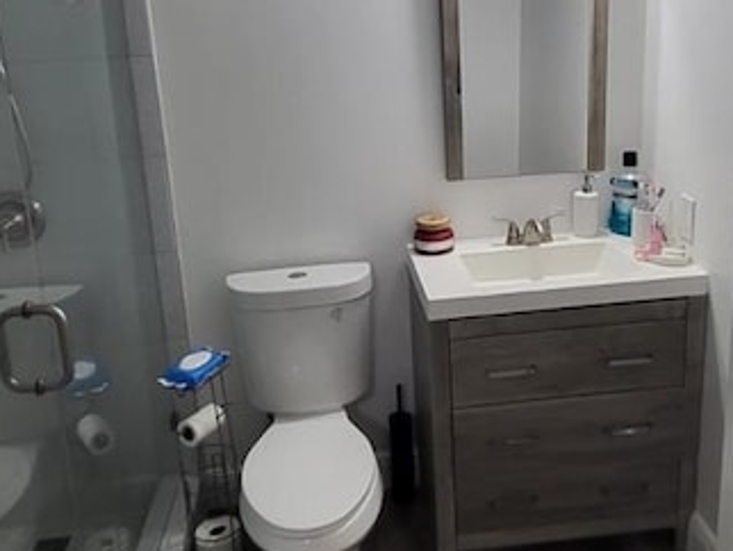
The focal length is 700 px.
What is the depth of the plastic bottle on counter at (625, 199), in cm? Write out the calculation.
Opposite edges: (626, 150), (621, 237)
Physical size ≈ 27.7 cm
Size in pixels = √((626 - 621)² + (237 - 150)²) = 87 px
Depth = focal length · physical size / size in pixels = 700 · 27.7 / 87 = 222.9 cm
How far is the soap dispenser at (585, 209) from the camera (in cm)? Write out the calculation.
Opposite edges: (585, 173), (585, 237)
Physical size ≈ 20.3 cm
Size in pixels = 237 - 173 = 64 px
Depth = focal length · physical size / size in pixels = 700 · 20.3 / 64 = 222.0 cm
